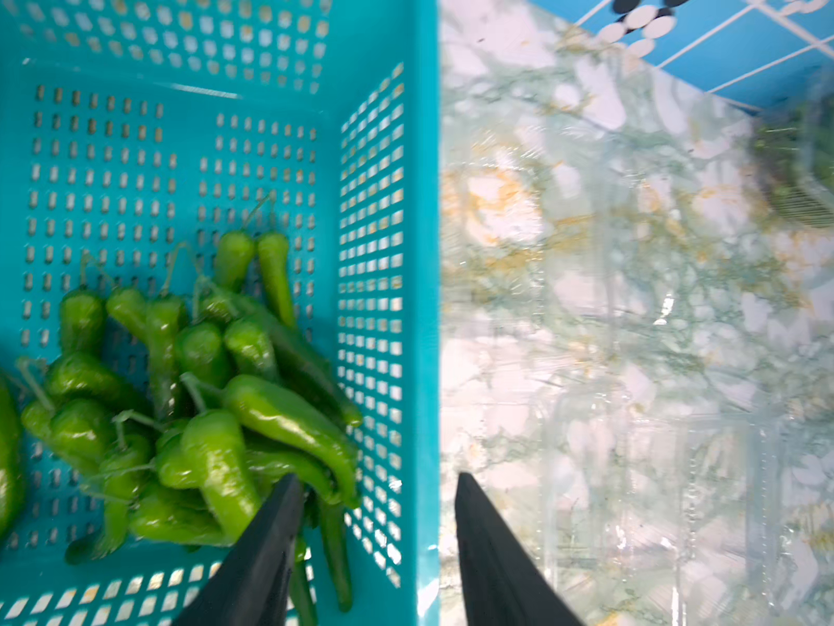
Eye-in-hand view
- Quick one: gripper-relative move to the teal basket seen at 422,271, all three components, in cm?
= right by 2.6, then up by 2.4, then forward by 8.9
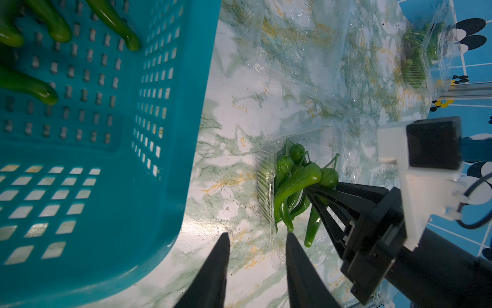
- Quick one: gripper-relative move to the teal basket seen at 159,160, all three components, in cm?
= left by 5.3, then up by 3.7, then forward by 2.1
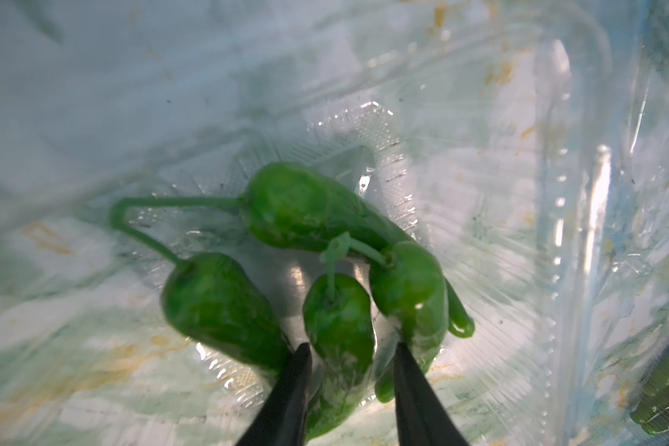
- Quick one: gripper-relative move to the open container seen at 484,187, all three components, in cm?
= right by 6.3, then up by 4.5, then forward by 4.6
